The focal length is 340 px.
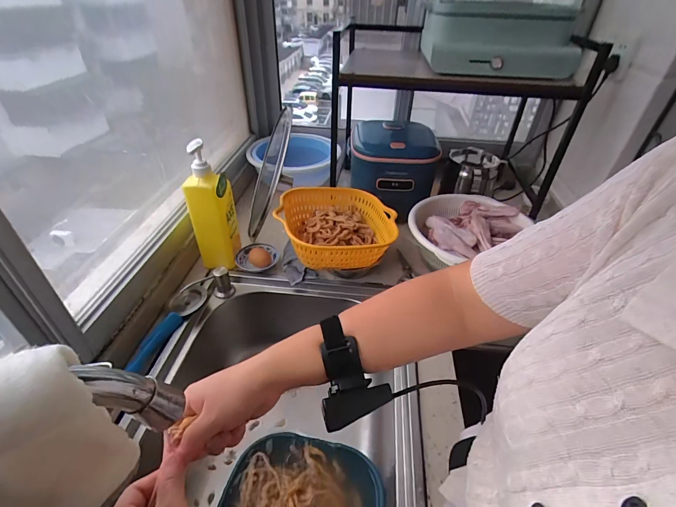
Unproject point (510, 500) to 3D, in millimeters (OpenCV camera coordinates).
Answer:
(112, 161, 223)

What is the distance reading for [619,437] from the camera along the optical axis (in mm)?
177

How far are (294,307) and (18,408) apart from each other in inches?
23.21

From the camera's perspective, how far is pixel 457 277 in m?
0.34

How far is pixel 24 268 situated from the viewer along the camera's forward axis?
0.41m

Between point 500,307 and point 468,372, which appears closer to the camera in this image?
point 500,307

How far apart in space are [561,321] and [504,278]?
7.3 centimetres

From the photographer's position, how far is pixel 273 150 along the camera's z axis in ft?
3.56

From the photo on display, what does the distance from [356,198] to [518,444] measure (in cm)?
65.7

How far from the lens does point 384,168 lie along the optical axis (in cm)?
83.2

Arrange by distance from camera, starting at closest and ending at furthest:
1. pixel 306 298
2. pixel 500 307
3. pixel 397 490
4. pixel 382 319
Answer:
pixel 500 307, pixel 382 319, pixel 397 490, pixel 306 298

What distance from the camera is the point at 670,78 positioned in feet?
2.19

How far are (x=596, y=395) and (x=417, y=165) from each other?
707mm

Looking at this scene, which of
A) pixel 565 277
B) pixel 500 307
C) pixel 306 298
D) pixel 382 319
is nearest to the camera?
pixel 565 277

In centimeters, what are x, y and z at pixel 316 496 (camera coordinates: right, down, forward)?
(-3.5, 39.5, 55.8)

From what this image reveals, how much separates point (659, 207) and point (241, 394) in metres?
0.34

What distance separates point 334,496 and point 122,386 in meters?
0.48

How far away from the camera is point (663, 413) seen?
0.17 metres

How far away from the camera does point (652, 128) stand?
0.72 meters

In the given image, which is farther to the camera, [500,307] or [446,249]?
[446,249]

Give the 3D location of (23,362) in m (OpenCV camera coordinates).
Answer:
(-0.170, 0.059, 0.185)

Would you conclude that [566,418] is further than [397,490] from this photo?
No

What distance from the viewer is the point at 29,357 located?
0.19m
